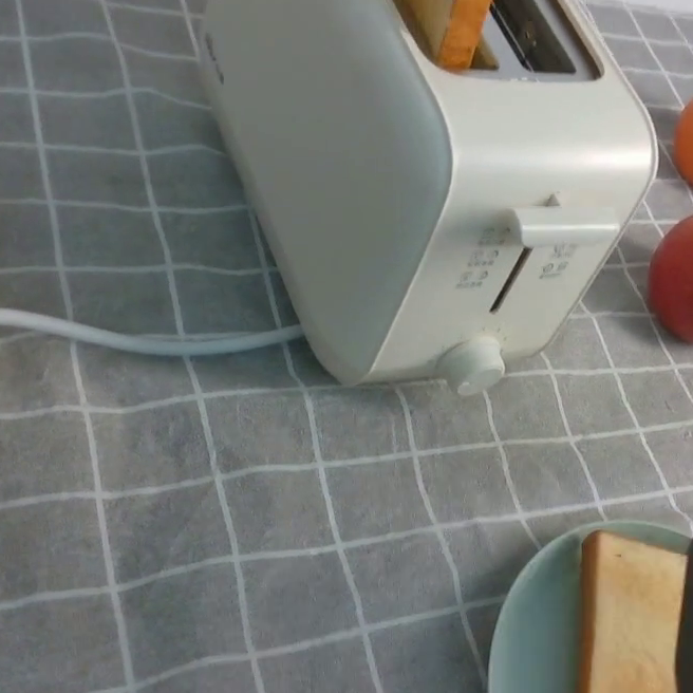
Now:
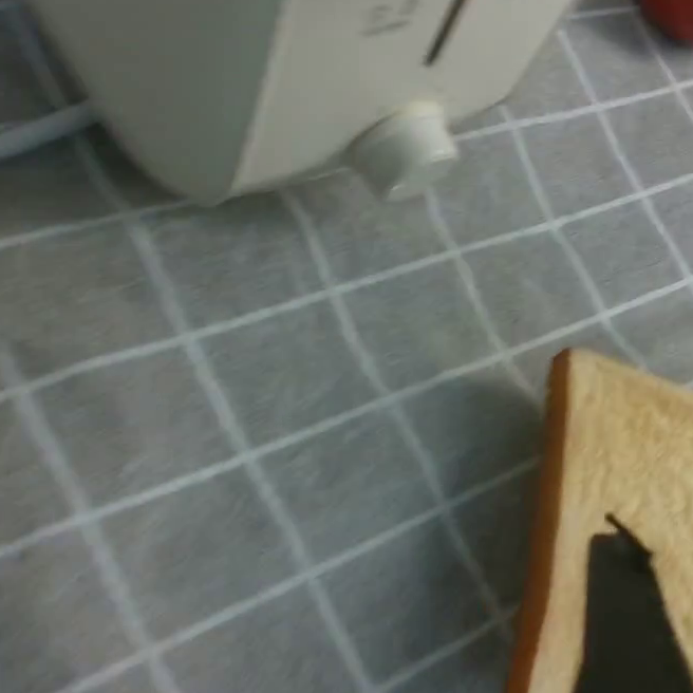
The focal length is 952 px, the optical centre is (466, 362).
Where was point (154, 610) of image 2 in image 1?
[262, 629]
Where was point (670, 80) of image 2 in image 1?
[670, 362]
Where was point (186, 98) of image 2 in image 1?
[347, 318]
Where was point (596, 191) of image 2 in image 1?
[605, 423]
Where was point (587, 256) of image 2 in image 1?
[592, 464]
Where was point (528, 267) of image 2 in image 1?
[548, 463]
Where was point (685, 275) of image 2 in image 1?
[664, 488]
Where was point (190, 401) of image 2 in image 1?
[313, 503]
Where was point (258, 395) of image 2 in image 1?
[354, 508]
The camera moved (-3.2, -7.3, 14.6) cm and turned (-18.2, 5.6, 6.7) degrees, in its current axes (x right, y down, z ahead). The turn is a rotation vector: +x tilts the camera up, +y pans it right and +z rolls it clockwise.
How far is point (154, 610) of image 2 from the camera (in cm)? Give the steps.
Same point in image 1: (262, 629)
Lens distortion: small
Without the rotation = (262, 629) rotated by (18.2, -5.6, -6.7) degrees = (187, 350)
Disparity in y = 350 - 610 = -260 px
Pixels from centre = 350 - 362 = -12 px
Depth = (focal length * move down - pixels from centre * move ahead) / disparity = (952 * (-7.3) - (-12) * 14.6) / (-260) = (-6949.6 - (-175.2)) / (-260) = -6774.4 / (-260) = 26.1 cm
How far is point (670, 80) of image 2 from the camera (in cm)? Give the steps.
Same point in image 1: (670, 362)
Lens distortion: small
Without the rotation = (670, 362) rotated by (18.2, -5.6, -6.7) degrees = (563, 32)
Disparity in x = 563 - 670 = -107 px
Pixels from centre = 563 - 466 = 97 px
Depth = (focal length * move right - pixels from centre * move ahead) / disparity = (952 * (-3.2) - 97 * 14.6) / (-107) = (-3046.4 - 1416.2) / (-107) = -4462.6 / (-107) = 41.7 cm
